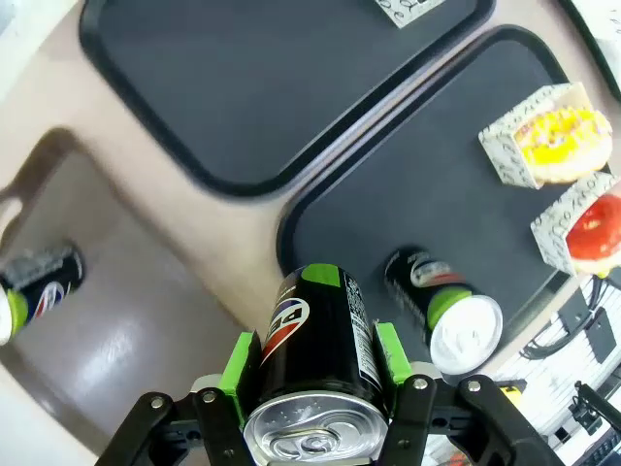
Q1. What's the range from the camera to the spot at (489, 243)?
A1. 31.0 centimetres.

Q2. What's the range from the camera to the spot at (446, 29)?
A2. 26.0 centimetres.

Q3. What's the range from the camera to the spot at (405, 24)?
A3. 25.2 centimetres.

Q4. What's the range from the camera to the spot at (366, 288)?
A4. 31.1 centimetres.

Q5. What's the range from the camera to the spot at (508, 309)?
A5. 33.0 centimetres.

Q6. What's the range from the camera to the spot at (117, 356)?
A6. 30.8 centimetres.

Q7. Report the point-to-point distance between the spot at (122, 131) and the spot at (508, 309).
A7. 41.5 centimetres.

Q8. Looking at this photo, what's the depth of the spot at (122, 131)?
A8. 26.4 centimetres.

